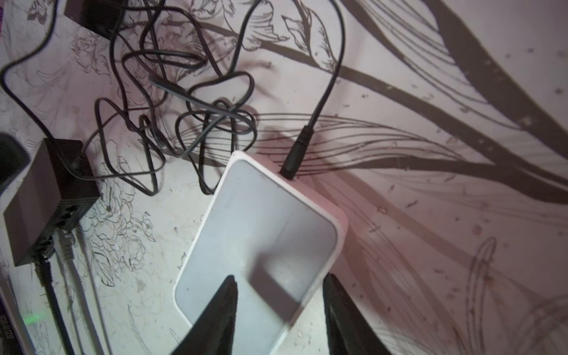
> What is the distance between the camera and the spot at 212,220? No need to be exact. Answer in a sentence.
I'd estimate 11 cm.
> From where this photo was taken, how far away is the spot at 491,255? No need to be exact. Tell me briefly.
Around 8 cm.
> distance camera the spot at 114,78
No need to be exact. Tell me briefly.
About 19 cm from the camera.
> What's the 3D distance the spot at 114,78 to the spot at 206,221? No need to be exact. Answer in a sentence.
That's roughly 18 cm.
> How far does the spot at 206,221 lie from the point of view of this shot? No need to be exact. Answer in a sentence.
I'd estimate 11 cm.
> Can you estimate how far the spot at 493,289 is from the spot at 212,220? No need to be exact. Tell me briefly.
Best guess: 13 cm.
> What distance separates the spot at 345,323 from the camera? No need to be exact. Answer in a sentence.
That's 7 cm.
